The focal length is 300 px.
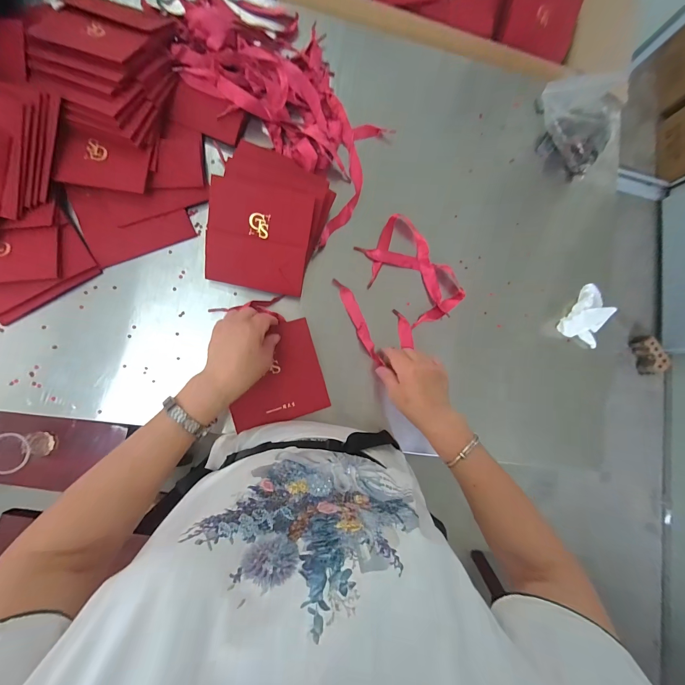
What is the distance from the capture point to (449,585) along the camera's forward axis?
0.201m

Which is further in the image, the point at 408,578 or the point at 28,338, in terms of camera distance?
the point at 28,338

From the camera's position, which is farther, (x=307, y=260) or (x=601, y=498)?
(x=601, y=498)

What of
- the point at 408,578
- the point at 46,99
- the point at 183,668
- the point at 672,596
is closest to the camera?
the point at 183,668

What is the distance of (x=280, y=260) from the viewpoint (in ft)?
1.431

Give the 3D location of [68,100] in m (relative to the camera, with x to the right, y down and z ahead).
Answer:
(-0.359, -0.317, 0.398)

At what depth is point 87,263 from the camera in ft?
1.400

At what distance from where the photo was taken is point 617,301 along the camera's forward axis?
1.442 m

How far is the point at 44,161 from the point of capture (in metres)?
0.403

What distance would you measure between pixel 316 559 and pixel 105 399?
38.9 centimetres

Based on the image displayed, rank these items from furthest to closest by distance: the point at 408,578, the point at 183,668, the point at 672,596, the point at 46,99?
the point at 672,596 → the point at 46,99 → the point at 408,578 → the point at 183,668

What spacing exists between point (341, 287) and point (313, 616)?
0.393 metres

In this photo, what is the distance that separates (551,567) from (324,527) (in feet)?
0.818

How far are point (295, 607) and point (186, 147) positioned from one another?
0.555 metres

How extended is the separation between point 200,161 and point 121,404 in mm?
372

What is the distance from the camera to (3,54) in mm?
386

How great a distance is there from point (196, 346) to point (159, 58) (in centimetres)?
41.7

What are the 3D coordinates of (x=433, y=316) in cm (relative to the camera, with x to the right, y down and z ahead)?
(15.1, -4.4, 50.3)

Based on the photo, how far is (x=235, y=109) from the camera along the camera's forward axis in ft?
1.479

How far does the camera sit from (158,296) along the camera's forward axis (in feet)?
1.440

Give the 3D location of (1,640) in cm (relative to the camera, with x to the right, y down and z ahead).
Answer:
(-19.4, 17.0, 17.3)

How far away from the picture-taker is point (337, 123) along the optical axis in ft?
1.595

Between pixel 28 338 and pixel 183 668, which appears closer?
pixel 183 668
